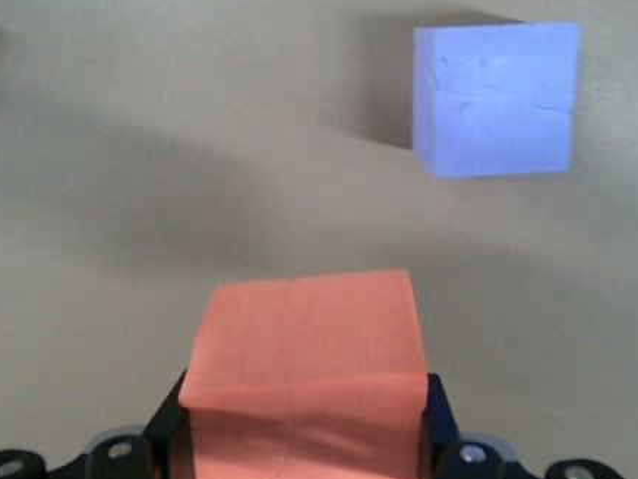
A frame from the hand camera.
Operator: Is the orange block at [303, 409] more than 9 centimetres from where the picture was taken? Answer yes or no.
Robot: yes
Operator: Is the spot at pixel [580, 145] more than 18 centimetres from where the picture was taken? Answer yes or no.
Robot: yes
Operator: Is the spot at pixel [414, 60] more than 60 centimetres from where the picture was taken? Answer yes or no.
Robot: no
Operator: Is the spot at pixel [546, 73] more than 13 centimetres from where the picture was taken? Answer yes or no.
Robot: yes
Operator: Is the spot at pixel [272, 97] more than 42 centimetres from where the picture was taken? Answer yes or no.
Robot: no
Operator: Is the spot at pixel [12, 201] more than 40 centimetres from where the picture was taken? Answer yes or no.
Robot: no
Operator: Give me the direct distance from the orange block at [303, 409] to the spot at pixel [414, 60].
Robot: About 19.6 centimetres.
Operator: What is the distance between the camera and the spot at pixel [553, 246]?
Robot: Close to 31.1 centimetres.
